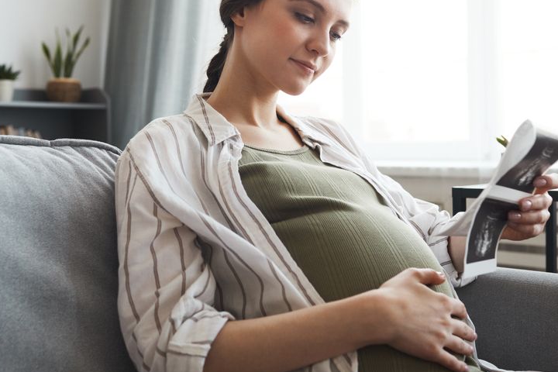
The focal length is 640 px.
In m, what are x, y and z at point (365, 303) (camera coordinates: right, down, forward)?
(0.10, 0.14, 0.78)

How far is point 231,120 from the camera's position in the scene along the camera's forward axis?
3.70 feet

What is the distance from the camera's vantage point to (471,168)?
243 cm

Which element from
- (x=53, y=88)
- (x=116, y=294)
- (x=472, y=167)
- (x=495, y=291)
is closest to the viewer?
(x=116, y=294)

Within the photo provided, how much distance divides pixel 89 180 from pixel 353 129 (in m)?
2.22

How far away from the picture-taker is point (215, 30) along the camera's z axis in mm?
3105

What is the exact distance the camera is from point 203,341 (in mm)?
730

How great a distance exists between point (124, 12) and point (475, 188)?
239 centimetres

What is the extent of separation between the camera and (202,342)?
2.39ft

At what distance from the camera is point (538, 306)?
1.03 metres

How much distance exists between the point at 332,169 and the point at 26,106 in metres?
2.52

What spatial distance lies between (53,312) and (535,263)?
2011 millimetres

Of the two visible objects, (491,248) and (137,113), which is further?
(137,113)

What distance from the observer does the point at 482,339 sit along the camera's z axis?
3.51ft

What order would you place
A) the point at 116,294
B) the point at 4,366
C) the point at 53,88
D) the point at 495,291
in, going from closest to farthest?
the point at 4,366 < the point at 116,294 < the point at 495,291 < the point at 53,88

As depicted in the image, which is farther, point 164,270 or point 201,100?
point 201,100

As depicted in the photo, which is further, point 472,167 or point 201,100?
point 472,167

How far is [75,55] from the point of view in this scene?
3.57m

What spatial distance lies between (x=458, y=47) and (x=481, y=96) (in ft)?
0.84

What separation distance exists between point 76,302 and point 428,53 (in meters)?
2.31

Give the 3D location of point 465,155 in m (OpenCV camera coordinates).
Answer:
(0.79, -0.13, 2.69)

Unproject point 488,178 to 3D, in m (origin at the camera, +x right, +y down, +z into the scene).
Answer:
(0.80, -0.03, 2.42)

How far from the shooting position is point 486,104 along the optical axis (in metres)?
2.55
